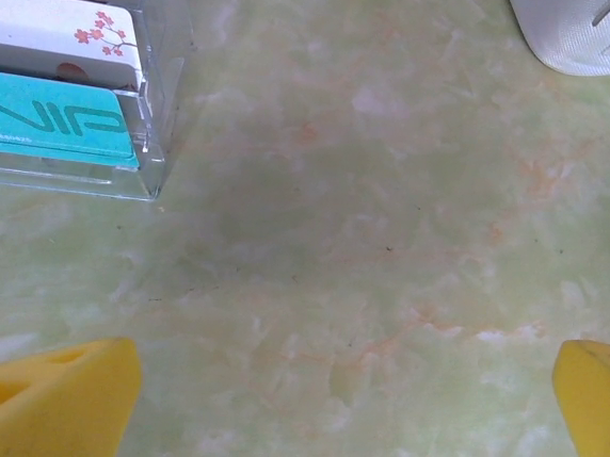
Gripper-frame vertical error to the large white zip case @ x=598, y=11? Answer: 2.1 inches up
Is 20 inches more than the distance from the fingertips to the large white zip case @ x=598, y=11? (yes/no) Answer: yes
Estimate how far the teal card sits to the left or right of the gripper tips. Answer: 5.1 inches to the left
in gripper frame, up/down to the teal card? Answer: 0.6 inches up
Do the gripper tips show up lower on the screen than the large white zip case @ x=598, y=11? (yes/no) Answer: yes
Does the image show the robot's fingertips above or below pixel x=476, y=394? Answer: above
